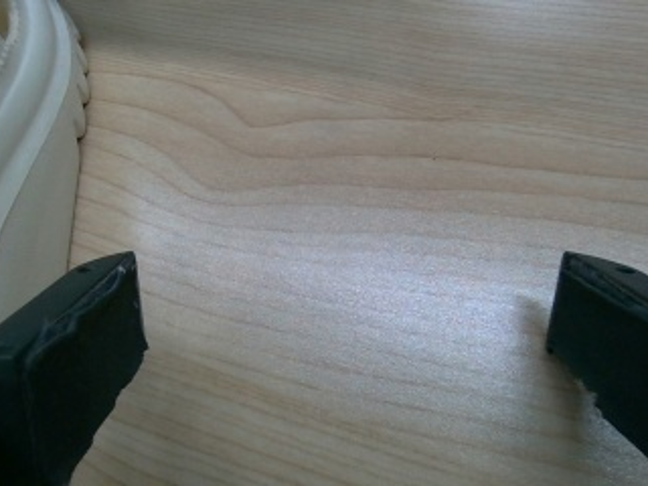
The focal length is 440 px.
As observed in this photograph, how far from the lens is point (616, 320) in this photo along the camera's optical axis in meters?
0.073

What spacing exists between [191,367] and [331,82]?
0.321 ft

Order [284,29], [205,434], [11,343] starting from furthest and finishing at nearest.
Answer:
[284,29] > [205,434] > [11,343]

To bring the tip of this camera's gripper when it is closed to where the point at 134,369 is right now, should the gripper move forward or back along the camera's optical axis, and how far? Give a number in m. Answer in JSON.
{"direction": "back", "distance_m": 0.032}

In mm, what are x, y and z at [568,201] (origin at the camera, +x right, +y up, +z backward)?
(64, 11, -118)

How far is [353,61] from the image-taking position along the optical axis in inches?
5.77

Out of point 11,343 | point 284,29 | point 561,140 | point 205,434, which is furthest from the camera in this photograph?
point 284,29

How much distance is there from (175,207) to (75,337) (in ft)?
0.241

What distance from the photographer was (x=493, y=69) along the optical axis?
0.454 feet

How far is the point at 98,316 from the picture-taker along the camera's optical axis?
6.9 cm

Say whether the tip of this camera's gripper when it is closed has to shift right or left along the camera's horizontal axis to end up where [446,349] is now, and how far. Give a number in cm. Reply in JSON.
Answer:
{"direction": "right", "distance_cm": 2.5}

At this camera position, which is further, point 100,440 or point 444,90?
point 444,90

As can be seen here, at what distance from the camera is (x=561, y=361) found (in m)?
0.101

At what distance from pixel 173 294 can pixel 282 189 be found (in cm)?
4.3

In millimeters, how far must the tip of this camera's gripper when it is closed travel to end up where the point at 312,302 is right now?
12

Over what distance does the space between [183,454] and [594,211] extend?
0.119 metres

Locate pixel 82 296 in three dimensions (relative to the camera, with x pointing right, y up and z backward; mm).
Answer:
(-38, -8, -68)

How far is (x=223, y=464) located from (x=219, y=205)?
0.228ft

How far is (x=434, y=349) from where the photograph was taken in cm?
10.7

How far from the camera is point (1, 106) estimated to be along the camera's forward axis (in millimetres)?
117

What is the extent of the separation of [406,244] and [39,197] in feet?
0.334

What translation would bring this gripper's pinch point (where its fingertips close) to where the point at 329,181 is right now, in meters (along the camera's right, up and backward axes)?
(-0.003, 0.024, -0.016)

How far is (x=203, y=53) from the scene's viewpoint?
0.157 metres

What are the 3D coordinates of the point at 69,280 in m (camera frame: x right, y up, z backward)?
(-0.044, -0.006, -0.073)

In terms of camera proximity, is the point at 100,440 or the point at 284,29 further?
the point at 284,29

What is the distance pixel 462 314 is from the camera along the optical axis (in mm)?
109

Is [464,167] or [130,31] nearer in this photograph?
[464,167]
